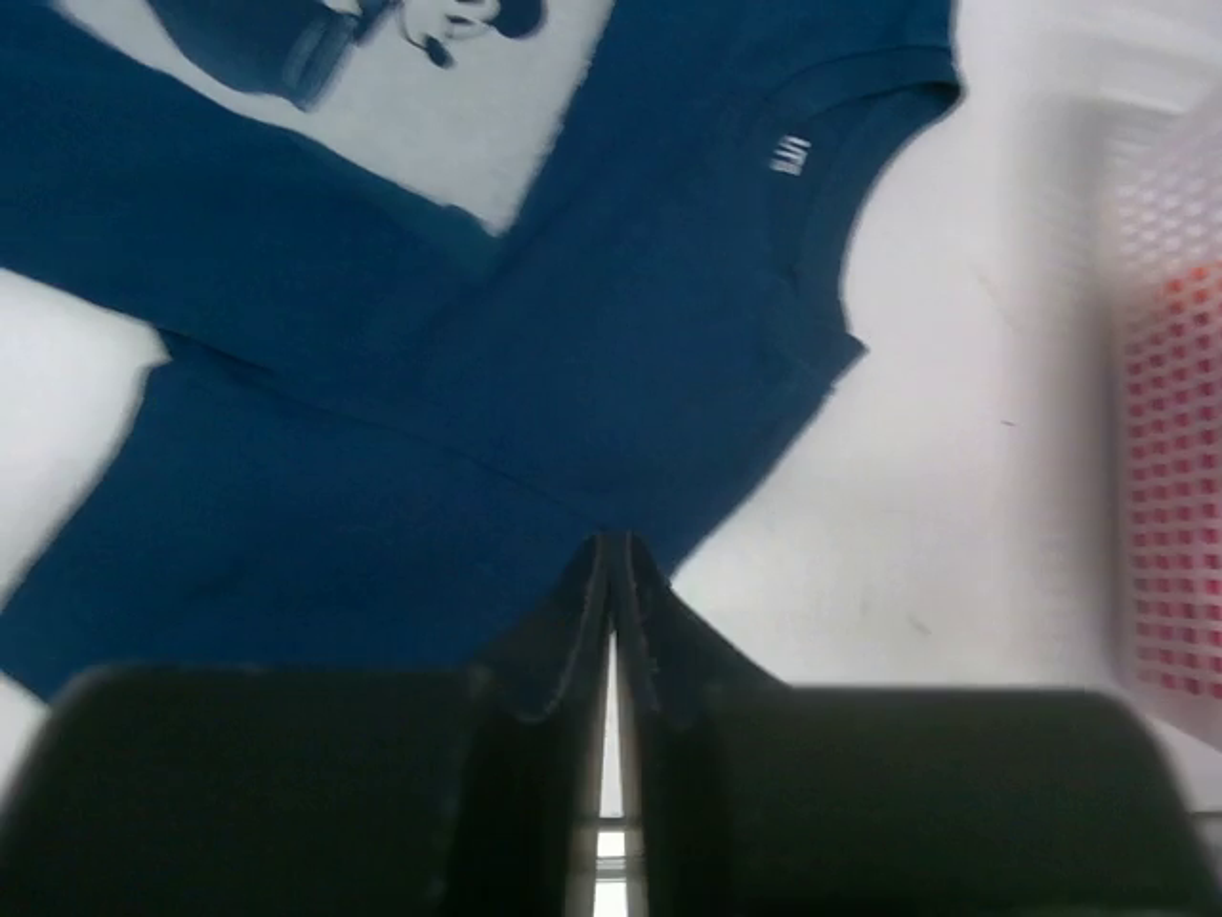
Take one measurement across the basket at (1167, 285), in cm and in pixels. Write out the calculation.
True span ≈ 26.7 cm
Edges: (1167, 134), (1167, 719)
Span in pixels = 719 - 134 = 585 px
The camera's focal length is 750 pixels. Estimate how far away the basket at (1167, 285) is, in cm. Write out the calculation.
Distance = focal length · true span / span in pixels = 750 · 26.7 / 585 = 34.2 cm
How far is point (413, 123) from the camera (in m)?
0.30
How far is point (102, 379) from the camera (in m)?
0.26
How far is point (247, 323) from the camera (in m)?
0.28
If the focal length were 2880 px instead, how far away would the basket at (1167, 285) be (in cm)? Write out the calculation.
Distance = focal length · true span / span in pixels = 2880 · 26.7 / 585 = 131.4 cm
